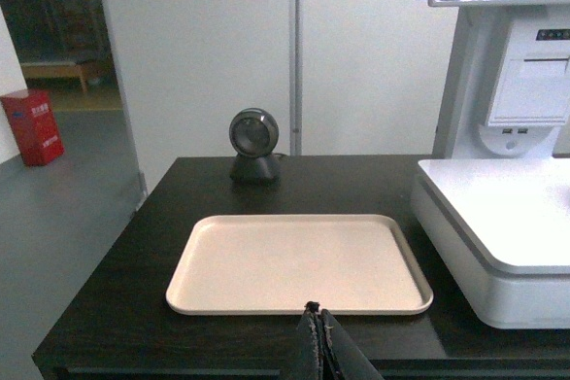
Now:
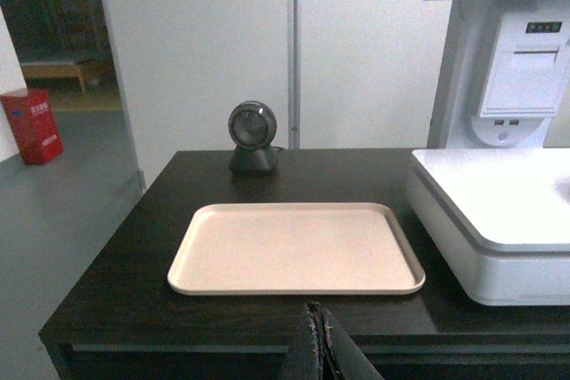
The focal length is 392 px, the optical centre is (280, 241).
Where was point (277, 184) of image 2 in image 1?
[279, 193]
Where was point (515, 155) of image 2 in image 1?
[524, 165]
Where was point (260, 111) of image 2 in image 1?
[262, 118]
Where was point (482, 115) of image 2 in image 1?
[490, 124]
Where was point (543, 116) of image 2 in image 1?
[553, 125]
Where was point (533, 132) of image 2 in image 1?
[542, 141]
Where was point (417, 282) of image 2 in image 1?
[424, 302]
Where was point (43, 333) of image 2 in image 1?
[37, 356]
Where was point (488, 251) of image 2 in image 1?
[500, 272]
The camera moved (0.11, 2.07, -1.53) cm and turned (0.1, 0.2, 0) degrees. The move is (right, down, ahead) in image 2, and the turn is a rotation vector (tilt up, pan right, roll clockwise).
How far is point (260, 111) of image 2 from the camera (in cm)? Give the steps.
In image 1: (262, 118)
Lens distortion: small
Without the rotation = (262, 118) rotated by (-0.1, -0.2, 0) degrees = (261, 119)
Parallax in y = 119 - 111 = 8 px, too small to triangulate
Depth ≈ 71.9 cm
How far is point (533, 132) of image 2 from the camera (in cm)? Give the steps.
In image 1: (542, 141)
Lens distortion: small
Without the rotation = (542, 141) rotated by (-0.1, -0.2, 0) degrees = (540, 142)
Parallax in y = 142 - 132 = 10 px
Pixels from centre = 142 - 241 = -99 px
Depth = (focal length · move down - pixels from centre · move ahead) / parallax = (392 · 2.07 - (-99) · (-1.53)) / 10 = (811.44 - 151.47) / 10 = 659.97 / 10 = 66.0 cm
